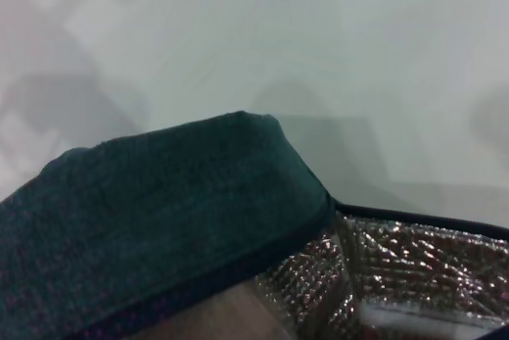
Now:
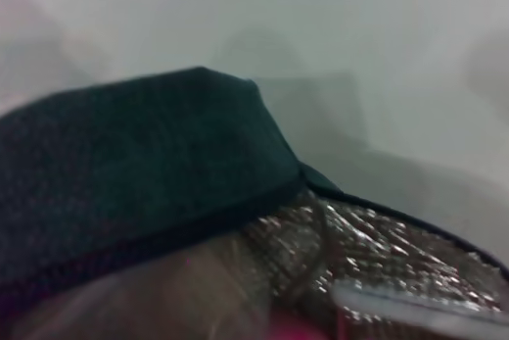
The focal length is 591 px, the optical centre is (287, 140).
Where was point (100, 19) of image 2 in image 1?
[141, 61]
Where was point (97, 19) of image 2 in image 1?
[138, 61]
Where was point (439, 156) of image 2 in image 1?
[459, 217]
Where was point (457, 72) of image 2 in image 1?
[481, 138]
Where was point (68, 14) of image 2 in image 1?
[111, 54]
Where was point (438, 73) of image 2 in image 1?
[462, 137]
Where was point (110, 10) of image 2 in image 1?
[151, 53]
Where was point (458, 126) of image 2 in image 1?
[480, 190]
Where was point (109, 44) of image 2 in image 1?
[148, 85]
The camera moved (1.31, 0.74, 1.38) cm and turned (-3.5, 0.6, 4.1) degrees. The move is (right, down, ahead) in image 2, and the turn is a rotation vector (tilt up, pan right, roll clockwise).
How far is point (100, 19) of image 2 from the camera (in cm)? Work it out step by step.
Match in image 1: (141, 61)
Lens distortion: small
With the camera's turn undone = (141, 61) rotated by (3.5, -0.6, -4.1) degrees = (126, 35)
Parallax in x = 126 − 100 = 26 px
Pixels from centre = 126 − 287 = -161 px
Depth = (focal length × move right − pixels from centre × move ahead) / parallax = (591 × 1.31 − (-161) × 1.38) / 26 = (774.21 − (-222.18)) / 26 = 996.39 / 26 = 38.3 cm
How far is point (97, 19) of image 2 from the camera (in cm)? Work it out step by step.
Match in image 1: (138, 61)
Lens distortion: small
With the camera's turn undone = (138, 61) rotated by (3.5, -0.6, -4.1) degrees = (123, 35)
Parallax in x = 123 − 97 = 26 px
Pixels from centre = 123 − 287 = -164 px
Depth = (focal length × move right − pixels from centre × move ahead) / parallax = (591 × 1.31 − (-164) × 1.38) / 26 = (774.21 − (-226.32)) / 26 = 1000.53 / 26 = 38.5 cm
